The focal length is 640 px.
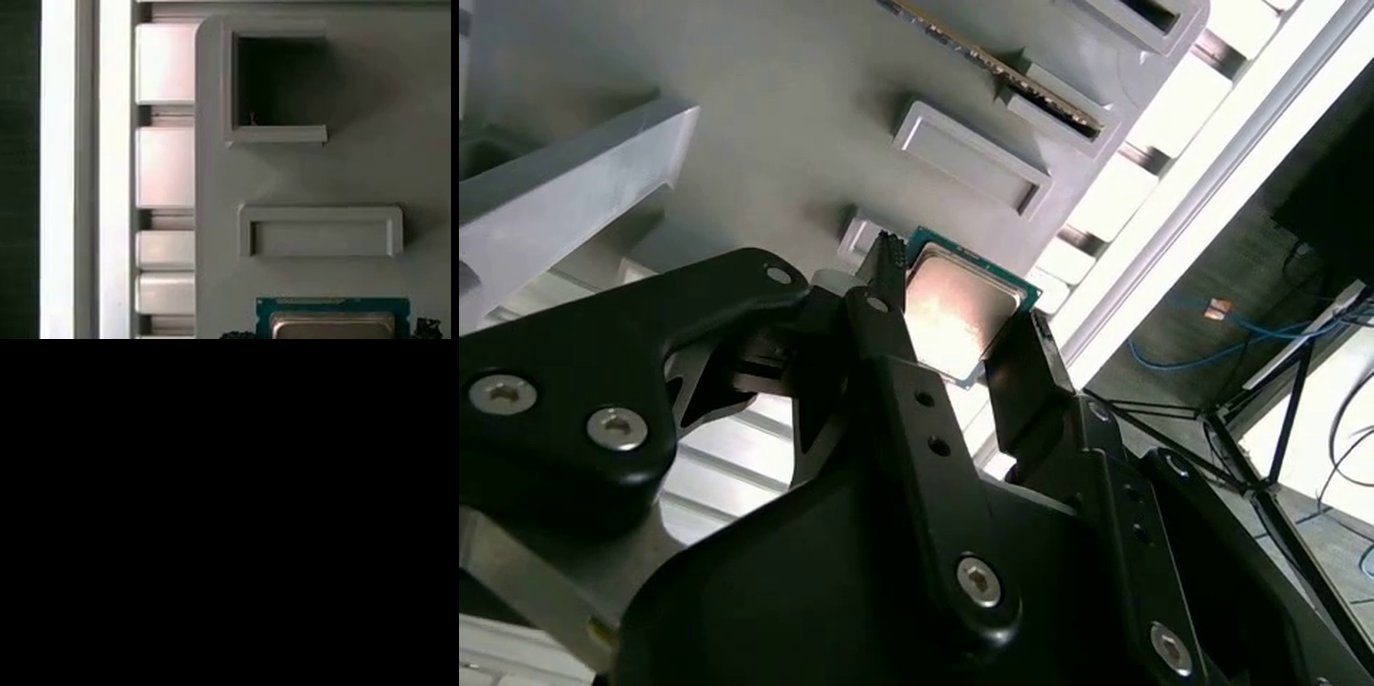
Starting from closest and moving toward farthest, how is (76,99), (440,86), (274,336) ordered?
(274,336) → (440,86) → (76,99)

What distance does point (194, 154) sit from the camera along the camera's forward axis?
24.8 centimetres

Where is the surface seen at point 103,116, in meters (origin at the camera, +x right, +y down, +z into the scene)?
(-0.046, -0.021, 0.253)

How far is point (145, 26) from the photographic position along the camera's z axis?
24.7cm

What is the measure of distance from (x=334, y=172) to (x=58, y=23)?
0.121m

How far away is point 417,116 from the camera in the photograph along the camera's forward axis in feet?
0.761

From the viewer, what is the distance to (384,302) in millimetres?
157

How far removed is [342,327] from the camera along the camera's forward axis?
150 mm

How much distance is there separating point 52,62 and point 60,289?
0.087 m

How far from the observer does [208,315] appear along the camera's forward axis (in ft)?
0.803

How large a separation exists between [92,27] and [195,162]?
0.069m

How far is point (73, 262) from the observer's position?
256 mm

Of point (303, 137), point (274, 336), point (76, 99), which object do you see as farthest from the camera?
point (76, 99)

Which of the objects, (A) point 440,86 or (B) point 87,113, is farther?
(B) point 87,113

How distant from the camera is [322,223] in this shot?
229 mm

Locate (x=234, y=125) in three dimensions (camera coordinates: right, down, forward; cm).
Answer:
(0.3, -1.4, 20.1)

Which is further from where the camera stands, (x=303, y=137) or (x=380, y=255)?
(x=380, y=255)

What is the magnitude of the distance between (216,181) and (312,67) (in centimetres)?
5.6

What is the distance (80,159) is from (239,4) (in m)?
0.086

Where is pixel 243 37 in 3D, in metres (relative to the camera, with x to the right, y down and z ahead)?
(0.006, -0.042, 0.204)

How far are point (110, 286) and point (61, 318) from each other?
0.022 m

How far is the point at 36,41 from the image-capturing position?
3.708ft
